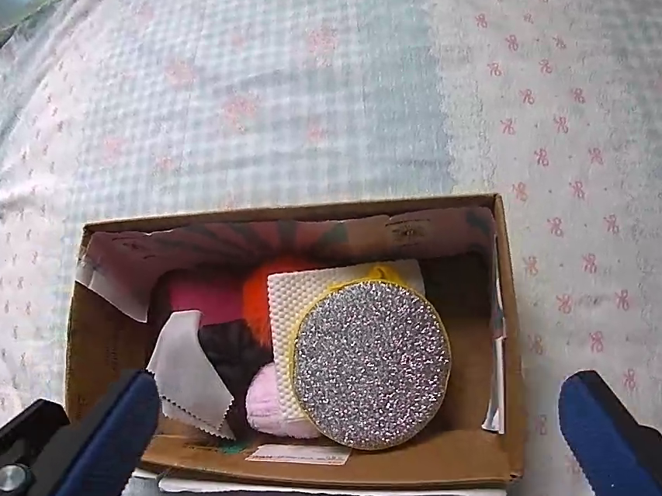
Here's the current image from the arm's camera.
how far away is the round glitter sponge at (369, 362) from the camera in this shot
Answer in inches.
11.5 in
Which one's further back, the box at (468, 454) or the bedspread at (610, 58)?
the bedspread
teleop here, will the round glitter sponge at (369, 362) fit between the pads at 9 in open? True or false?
true
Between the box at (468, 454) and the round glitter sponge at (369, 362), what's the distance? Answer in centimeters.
8.5 cm
